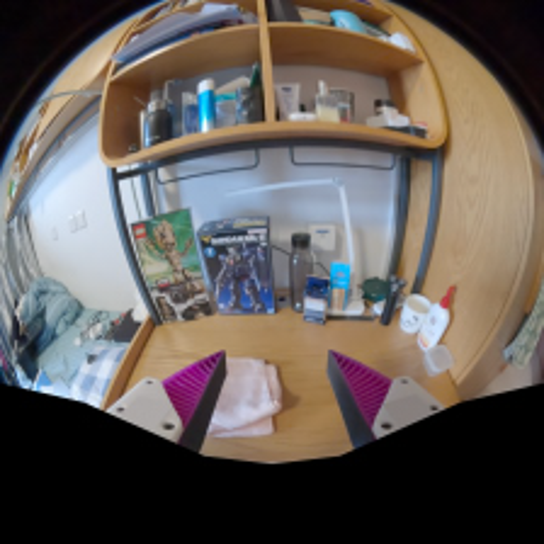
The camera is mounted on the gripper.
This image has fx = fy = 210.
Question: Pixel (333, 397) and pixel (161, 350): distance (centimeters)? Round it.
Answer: 52 centimeters

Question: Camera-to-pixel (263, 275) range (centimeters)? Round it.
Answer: 62 centimeters

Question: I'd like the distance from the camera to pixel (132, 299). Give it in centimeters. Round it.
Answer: 90 centimeters

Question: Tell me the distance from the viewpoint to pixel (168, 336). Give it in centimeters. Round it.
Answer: 63 centimeters

